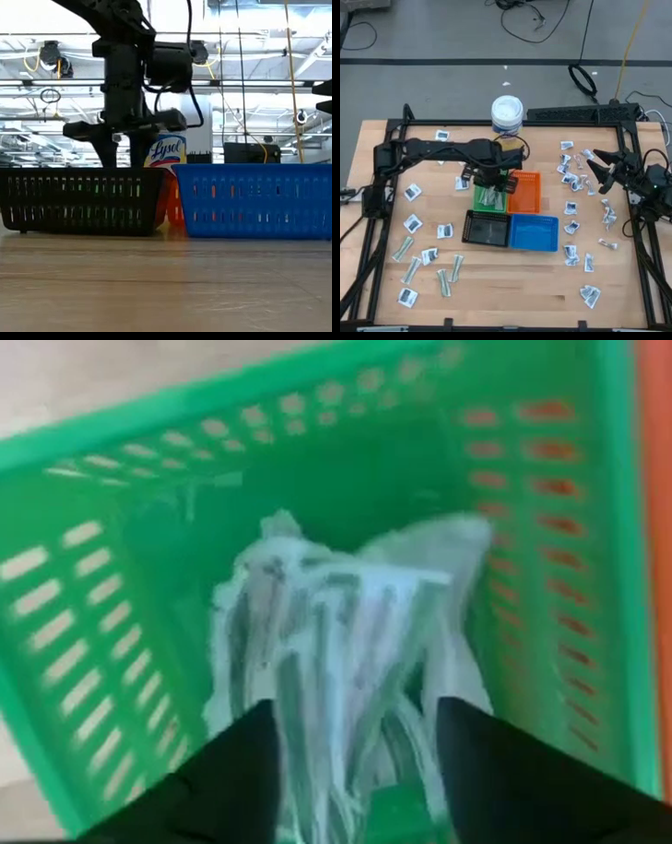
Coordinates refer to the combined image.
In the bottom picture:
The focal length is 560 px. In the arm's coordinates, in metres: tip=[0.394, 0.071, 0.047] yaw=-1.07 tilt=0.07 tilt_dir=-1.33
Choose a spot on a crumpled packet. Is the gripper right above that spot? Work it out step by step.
Crumpled packet: pixel (340, 656)
Going straight down, the gripper lands at: (349, 697)
Offset right in the image ~ -0.003 m
Offset up in the image ~ 0.010 m
Image right, in the arm's axes = (cos(yaw), sin(yaw)) = (cos(-1.07), sin(-1.07)) = (0.480, -0.877)
Image up, in the arm's axes = (-sin(yaw), cos(yaw)) = (0.877, 0.480)
Move = offset right * image right + offset up * image up = -0.003 * (0.480, -0.877) + 0.010 * (0.877, 0.480) = (0.007, 0.007) m
New position = tip + move = (0.394, 0.071) + (0.007, 0.007) = (0.401, 0.078) m
Distance to move = sqrt(0.007**2 + 0.007**2) = 0.010 m
Lined up (within 0.02 m)? 0.010 < 0.02, so yes
